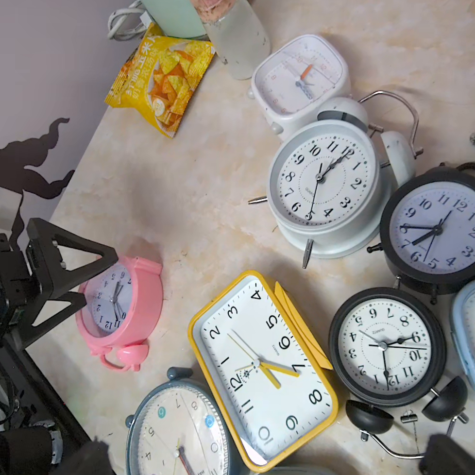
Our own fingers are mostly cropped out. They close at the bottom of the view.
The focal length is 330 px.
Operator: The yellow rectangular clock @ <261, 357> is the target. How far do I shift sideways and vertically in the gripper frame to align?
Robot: 0.3 inches to the left / 4.4 inches down
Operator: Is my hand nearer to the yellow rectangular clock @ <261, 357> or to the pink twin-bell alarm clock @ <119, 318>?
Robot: the yellow rectangular clock
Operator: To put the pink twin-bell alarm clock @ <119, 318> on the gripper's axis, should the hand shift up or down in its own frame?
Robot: down
